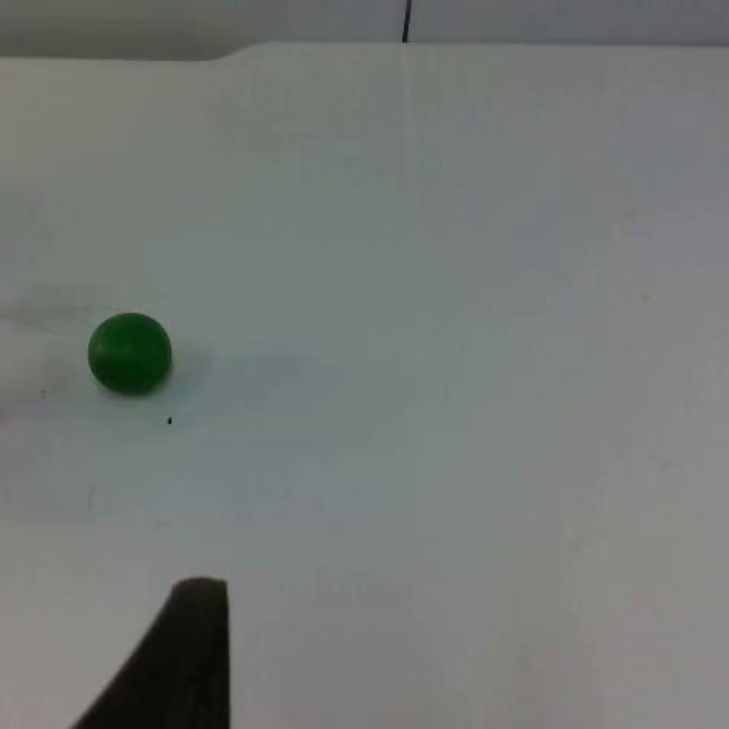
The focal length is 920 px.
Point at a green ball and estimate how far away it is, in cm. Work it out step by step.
Position in the image: (128, 353)
Opposite edges: (88, 353), (170, 353)
Apparent span = 170 - 88 = 82 px
Real span ≈ 4.2 cm
Distance = focal length × real span / apparent span = 920 × 4.2 / 82 = 47.1 cm
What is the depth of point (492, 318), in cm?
53.9
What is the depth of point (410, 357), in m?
0.52
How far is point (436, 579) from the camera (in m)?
0.43
